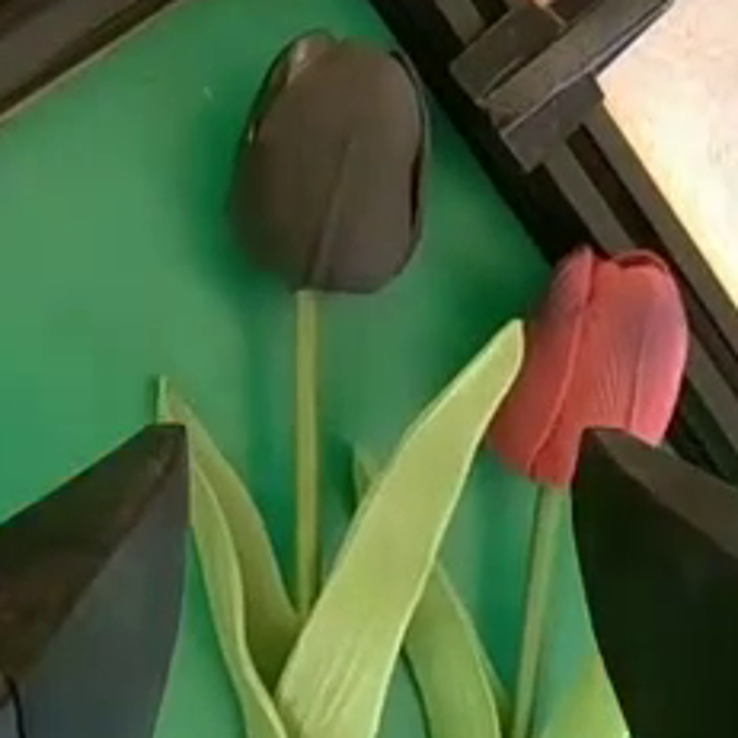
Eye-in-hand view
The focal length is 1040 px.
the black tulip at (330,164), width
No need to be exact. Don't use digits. three centimetres
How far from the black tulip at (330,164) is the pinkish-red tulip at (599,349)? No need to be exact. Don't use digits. six centimetres
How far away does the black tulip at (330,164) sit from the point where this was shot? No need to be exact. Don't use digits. eighteen centimetres
